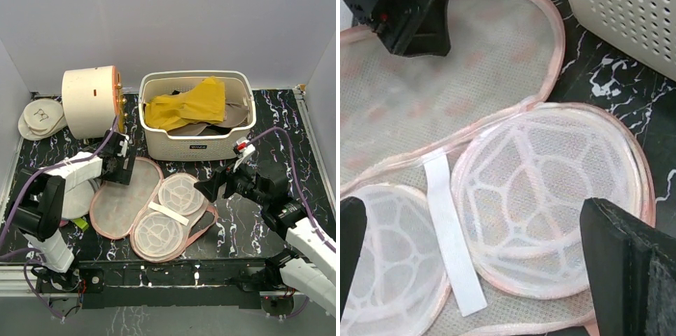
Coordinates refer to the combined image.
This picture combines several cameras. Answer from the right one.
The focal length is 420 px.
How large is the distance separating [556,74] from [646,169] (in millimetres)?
123

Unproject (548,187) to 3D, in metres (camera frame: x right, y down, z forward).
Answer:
(0.030, 0.014, 0.318)

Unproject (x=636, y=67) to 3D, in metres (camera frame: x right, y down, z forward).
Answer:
(0.110, -0.085, 0.357)

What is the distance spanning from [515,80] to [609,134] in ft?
0.401

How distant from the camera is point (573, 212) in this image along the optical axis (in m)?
0.310

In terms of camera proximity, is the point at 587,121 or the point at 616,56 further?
the point at 616,56

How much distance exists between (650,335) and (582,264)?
20.4 cm

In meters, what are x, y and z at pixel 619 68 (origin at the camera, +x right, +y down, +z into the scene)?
(0.096, -0.086, 0.362)

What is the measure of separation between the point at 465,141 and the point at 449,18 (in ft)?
0.569

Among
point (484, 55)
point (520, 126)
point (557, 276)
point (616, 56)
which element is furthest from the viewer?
point (484, 55)

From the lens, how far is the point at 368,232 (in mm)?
369

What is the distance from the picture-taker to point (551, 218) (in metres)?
0.315

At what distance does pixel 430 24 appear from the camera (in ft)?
1.258

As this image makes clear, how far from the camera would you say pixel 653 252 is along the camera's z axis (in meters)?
0.093

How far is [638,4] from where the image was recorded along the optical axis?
10.94 inches

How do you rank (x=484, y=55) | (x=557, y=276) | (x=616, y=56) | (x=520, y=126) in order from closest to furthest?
(x=557, y=276)
(x=520, y=126)
(x=616, y=56)
(x=484, y=55)

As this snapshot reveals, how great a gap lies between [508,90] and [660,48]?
0.141 metres

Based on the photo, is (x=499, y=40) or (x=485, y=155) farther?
(x=499, y=40)

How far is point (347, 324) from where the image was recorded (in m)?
0.337

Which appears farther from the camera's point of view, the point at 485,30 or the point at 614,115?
the point at 485,30

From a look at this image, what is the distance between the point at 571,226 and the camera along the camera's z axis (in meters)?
0.307

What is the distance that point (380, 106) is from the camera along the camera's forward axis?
0.437m

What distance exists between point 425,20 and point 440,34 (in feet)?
0.079
